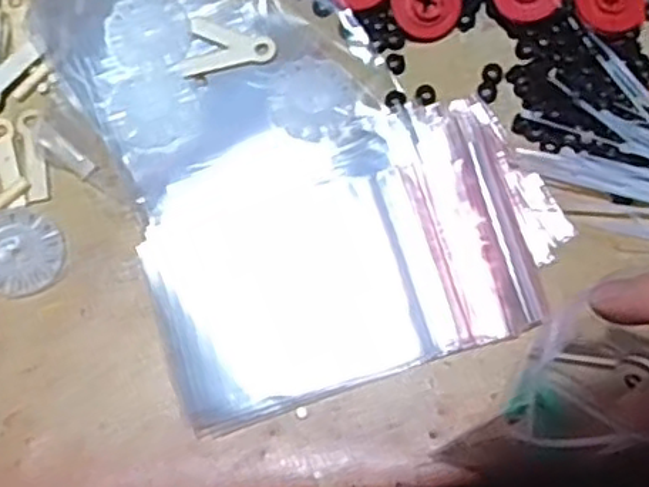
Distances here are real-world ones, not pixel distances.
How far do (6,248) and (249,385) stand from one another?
124 mm

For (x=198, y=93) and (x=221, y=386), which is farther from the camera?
(x=198, y=93)

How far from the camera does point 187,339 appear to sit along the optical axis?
0.338 metres

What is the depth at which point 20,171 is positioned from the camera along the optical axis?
14.47 inches

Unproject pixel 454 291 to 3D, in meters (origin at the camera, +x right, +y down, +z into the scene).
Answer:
(0.056, 0.020, 0.340)

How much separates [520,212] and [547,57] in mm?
78

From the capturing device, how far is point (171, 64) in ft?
1.234

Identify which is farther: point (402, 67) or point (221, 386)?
point (402, 67)

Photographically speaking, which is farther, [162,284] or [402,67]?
[402,67]

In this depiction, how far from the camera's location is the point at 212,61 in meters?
0.376

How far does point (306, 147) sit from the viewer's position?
0.358 metres

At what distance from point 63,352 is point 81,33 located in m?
0.150

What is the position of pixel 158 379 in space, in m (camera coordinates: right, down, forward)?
(-0.070, 0.058, 0.341)

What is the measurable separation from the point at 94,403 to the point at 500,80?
234mm

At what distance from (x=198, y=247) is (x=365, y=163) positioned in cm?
8.2

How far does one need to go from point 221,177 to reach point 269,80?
0.052m

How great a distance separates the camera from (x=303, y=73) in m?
0.370

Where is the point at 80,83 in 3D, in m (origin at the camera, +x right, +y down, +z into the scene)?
(-0.114, -0.075, 0.375)

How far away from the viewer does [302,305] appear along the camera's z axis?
34.2 cm

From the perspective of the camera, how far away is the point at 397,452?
1.082ft

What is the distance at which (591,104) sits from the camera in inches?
14.17
